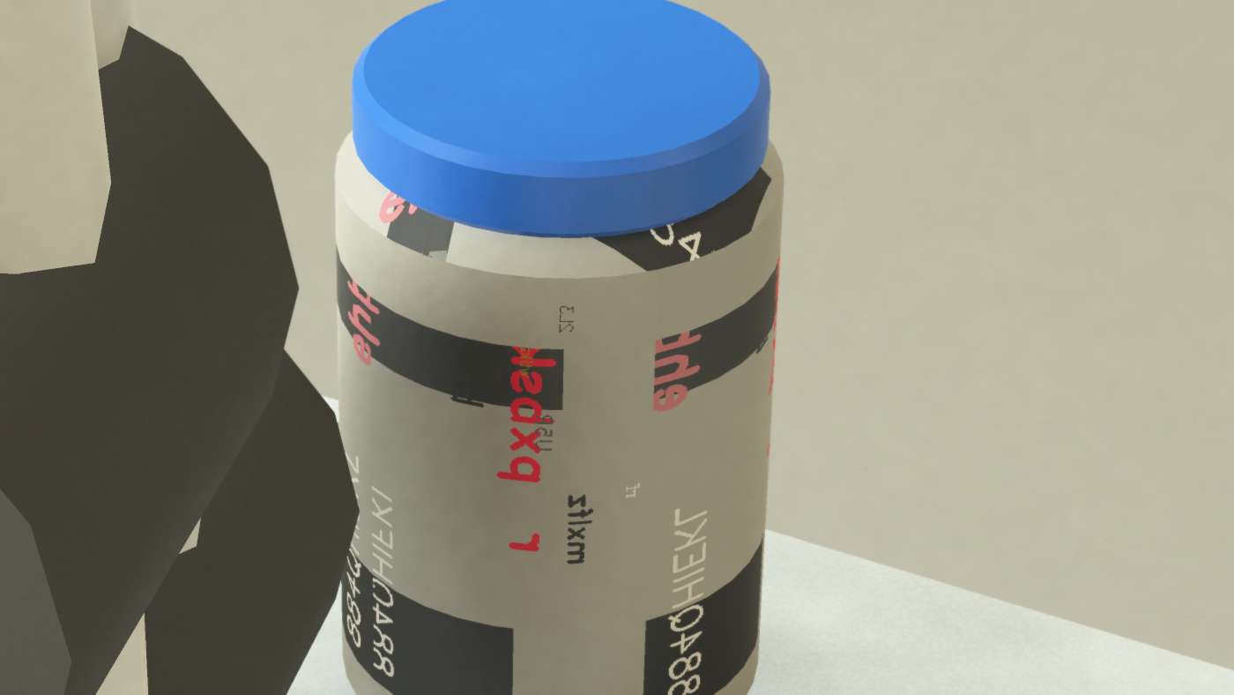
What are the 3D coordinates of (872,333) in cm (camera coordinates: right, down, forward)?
(17.5, -0.9, 254.9)

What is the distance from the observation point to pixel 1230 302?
2.600 m

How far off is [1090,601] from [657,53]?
1638mm

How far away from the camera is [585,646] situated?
68.5cm

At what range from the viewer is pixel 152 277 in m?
0.480

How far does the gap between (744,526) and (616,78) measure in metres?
0.090

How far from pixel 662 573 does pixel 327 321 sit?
73.83 inches

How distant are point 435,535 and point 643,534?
0.038m

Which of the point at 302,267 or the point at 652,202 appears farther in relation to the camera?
the point at 302,267

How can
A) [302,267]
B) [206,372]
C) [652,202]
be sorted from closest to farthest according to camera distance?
[206,372], [652,202], [302,267]

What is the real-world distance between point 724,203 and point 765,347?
36mm

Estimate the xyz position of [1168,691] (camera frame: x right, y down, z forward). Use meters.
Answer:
(0.109, 0.068, 0.737)

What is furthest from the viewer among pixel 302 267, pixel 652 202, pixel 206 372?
pixel 302 267

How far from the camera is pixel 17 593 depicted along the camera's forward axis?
17.40 inches

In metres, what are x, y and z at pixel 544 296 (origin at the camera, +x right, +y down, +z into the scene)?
(-0.013, -0.009, 0.646)

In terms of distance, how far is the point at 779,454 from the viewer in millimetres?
2413

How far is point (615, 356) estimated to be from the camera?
0.654 m

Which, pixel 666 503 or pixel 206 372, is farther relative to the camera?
pixel 666 503

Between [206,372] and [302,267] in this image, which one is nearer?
[206,372]

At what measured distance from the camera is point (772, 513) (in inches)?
92.60

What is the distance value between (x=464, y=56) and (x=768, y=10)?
233.1 cm

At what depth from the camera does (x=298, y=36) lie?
2.926 metres

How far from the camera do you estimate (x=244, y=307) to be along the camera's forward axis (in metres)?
0.504
